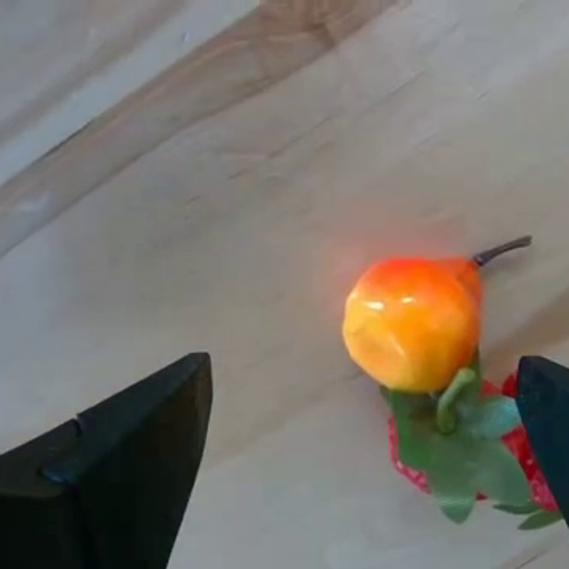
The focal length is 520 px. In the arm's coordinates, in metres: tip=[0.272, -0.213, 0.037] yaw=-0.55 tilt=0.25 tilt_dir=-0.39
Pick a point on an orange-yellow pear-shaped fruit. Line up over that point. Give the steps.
Orange-yellow pear-shaped fruit: pixel (412, 317)
Spot straight below the gripper: (352, 366)
Gap right in the image ~ 0.011 m
Gap up in the image ~ 0.013 m
Image right, in the arm's axes = (cos(yaw), sin(yaw)) = (cos(-0.55), sin(-0.55)) = (0.853, -0.523)
Image up, in the arm's axes = (-sin(yaw), cos(yaw)) = (0.523, 0.853)
Move = gap right * image right + gap up * image up = 0.011 * (0.853, -0.523) + 0.013 * (0.523, 0.853) = (0.016, 0.005) m
Goal = tip + move = (0.272, -0.213) + (0.016, 0.005) = (0.288, -0.208) m
Length of the move = sqrt(0.016**2 + 0.005**2) = 0.017 m
Lined up before moving (within 0.02 m)? 0.017 < 0.02, so yes
